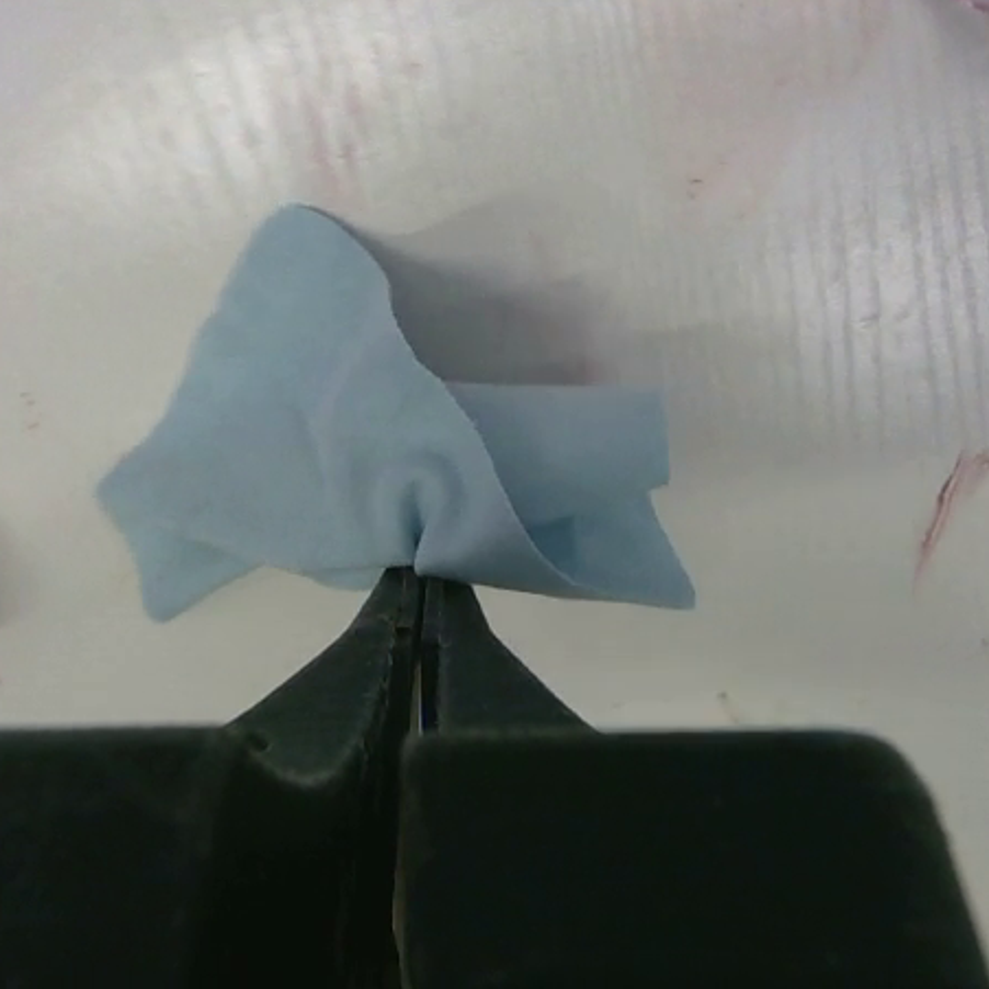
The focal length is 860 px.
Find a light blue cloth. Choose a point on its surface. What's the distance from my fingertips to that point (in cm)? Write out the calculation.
Where the fingertips would meet: at (429, 581), depth: about 14.9 cm
Light blue cloth: at (310, 450), depth: about 17.1 cm
Forward = object depth - fingertip depth = 17.1 - 14.9 = 2.2 cm
Right of the fingertips: about -2.4 cm
Down from the fingertips: about -2.3 cm
Total distance = sqrt(forward^2 + right^2 + down^2) = sqrt(2.2^2 + (-2.4)^2 + (-2.3)^2) = 4.0 cm
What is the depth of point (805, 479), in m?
0.167
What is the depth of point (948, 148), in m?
0.139
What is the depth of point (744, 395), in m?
0.163
